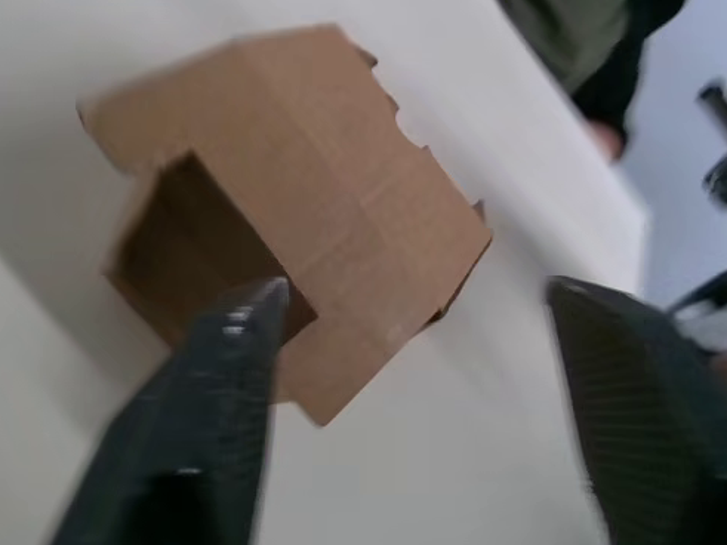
The camera's distance to point <333, 175> is greater than its distance to point <225, 332> by 103 mm.
Measured from the camera, point <439, 234> is 203 mm away.
Judging by eye, point <233, 139> is 157 mm from the camera.
Judging by eye, point <378, 323> is 164 mm from the camera.
